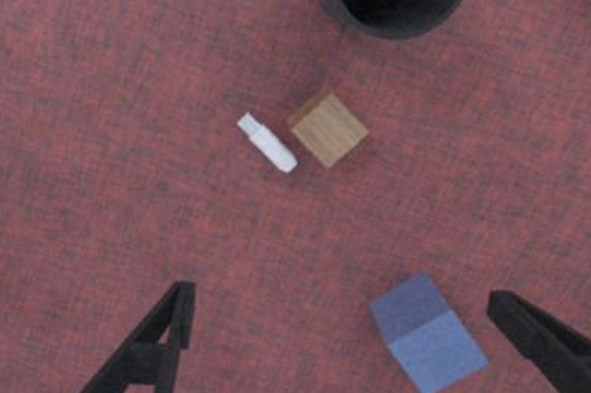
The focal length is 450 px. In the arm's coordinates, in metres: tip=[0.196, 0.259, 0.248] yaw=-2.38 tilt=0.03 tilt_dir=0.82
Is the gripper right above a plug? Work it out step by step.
Plug: at (267, 142)
Going straight down, the gripper lands at: (282, 124)
Offset right in the image ≈ -0.012 m
Offset up in the image ≈ -0.012 m
Image right, in the arm's axes = (cos(yaw), sin(yaw)) = (cos(-2.38), sin(-2.38)) = (-0.724, -0.690)
Image up, in the arm's axes = (-sin(yaw), cos(yaw)) = (0.690, -0.724)
Move = offset right × image right + offset up × image up = -0.012 × (-0.724, -0.690) + (-0.012) × (0.690, -0.724) = (0.000, 0.017) m
Target = tip + move = (0.196, 0.259) + (0.000, 0.017) = (0.196, 0.276) m
Distance to move = √(0.000² + 0.017²) = 0.017 m
Lined up (within 0.02 m)? 0.017 < 0.02, so yes
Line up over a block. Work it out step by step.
Block: at (326, 127)
Going straight down, the gripper lands at: (282, 124)
Offset right in the image ≈ 0.028 m
Offset up in the image ≈ 0.006 m
Image right, in the arm's axes = (cos(yaw), sin(yaw)) = (cos(-2.38), sin(-2.38)) = (-0.724, -0.690)
Image up, in the arm's axes = (-sin(yaw), cos(yaw)) = (0.690, -0.724)
Move = offset right × image right + offset up × image up = 0.028 × (-0.724, -0.690) + 0.006 × (0.690, -0.724) = (-0.016, -0.024) m
Target = tip + move = (0.196, 0.259) + (-0.016, -0.024) = (0.180, 0.235) m
Distance to move = √((-0.016)² + (-0.024)²) = 0.029 m
Already lined up (within 0.02 m)? 0.029 ≥ 0.02, so no
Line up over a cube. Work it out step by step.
Cube: at (425, 335)
Going straight down, the gripper lands at: (282, 124)
Offset right in the image ≈ 0.109 m
Offset up in the image ≈ -0.145 m
Image right, in the arm's axes = (cos(yaw), sin(yaw)) = (cos(-2.38), sin(-2.38)) = (-0.724, -0.690)
Image up, in the arm's axes = (-sin(yaw), cos(yaw)) = (0.690, -0.724)
Move = offset right × image right + offset up × image up = 0.109 × (-0.724, -0.690) + (-0.145) × (0.690, -0.724) = (-0.179, 0.030) m
Target = tip + move = (0.196, 0.259) + (-0.179, 0.030) = (0.017, 0.289) m
Distance to move = √((-0.179)² + 0.030²) = 0.181 m
Already lined up (within 0.02 m)? 0.181 ≥ 0.02, so no
